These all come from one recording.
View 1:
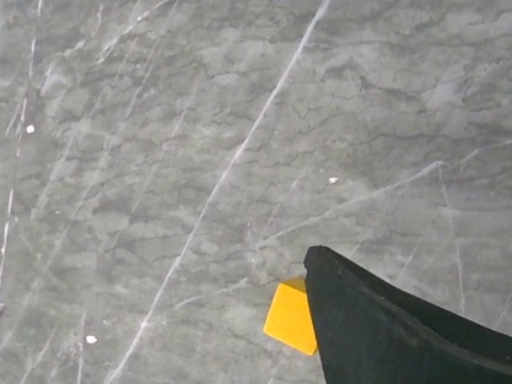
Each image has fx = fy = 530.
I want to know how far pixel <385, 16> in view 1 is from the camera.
around 25.7 cm
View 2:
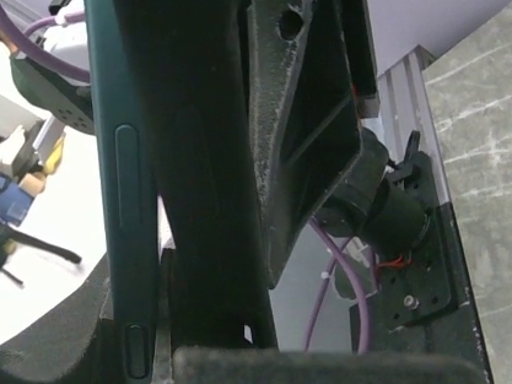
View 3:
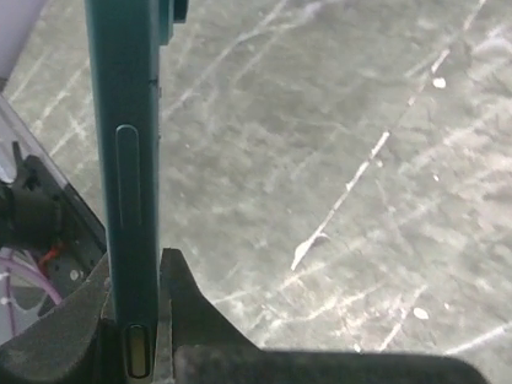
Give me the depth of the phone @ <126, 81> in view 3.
around 6.8 cm
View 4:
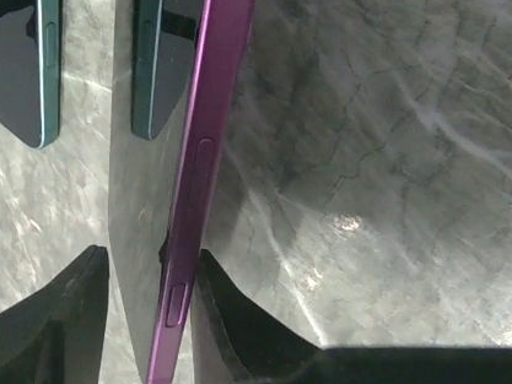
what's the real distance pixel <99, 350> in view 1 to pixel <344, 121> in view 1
around 19.1 cm
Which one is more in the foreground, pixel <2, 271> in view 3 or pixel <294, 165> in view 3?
pixel <294, 165> in view 3
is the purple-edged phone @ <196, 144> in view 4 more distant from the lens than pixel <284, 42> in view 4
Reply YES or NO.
NO
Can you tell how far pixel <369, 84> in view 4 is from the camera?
around 12.1 cm
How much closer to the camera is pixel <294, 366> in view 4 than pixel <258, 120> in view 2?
9.3 cm
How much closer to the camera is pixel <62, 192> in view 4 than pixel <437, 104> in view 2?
43.3 cm
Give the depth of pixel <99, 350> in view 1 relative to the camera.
around 30.9 cm
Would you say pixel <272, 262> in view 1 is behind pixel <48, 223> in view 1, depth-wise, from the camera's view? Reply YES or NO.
NO
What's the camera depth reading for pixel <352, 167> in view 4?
around 13.4 cm
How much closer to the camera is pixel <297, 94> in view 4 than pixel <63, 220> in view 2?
266.4 cm
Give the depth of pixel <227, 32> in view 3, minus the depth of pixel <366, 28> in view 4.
34.9 cm
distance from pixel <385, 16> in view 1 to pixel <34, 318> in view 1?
around 26.9 cm
